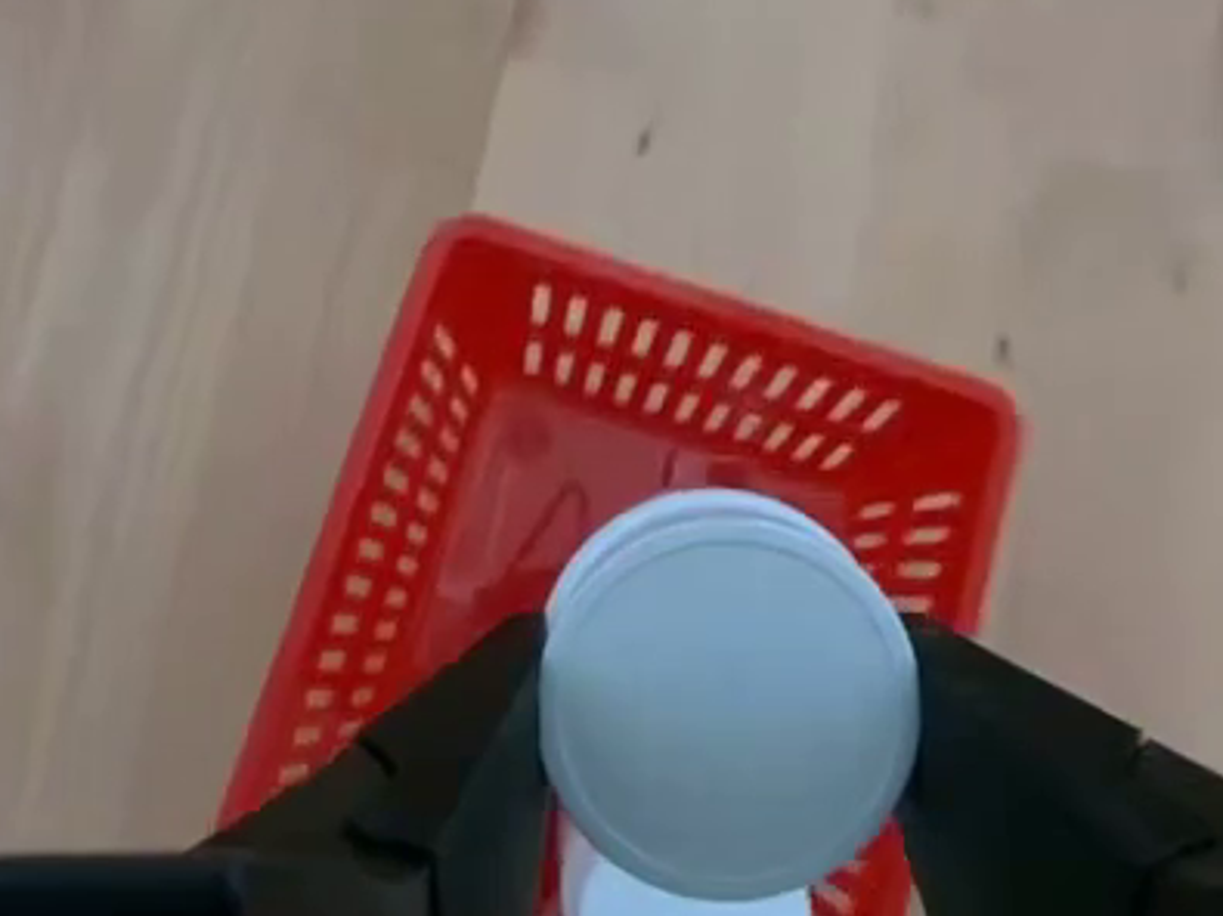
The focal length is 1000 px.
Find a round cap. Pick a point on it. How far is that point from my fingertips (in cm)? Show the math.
Where the fingertips would meet: at (708, 650), depth ≈ 10.9 cm
Round cap: at (726, 682), depth ≈ 9.0 cm
Ahead = object depth - fingertip depth = 9.0 - 10.9 = -1.9 cm
Right of the fingertips ≈ 0.0 cm
Down from the fingertips ≈ 0.0 cm
Distance = √(ahead² + right² + down²) = √((-1.9)² + 0.0² + 0.0²) = 1.9 cm
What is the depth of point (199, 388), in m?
0.225
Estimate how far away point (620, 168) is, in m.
0.242
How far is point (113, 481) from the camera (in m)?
0.221
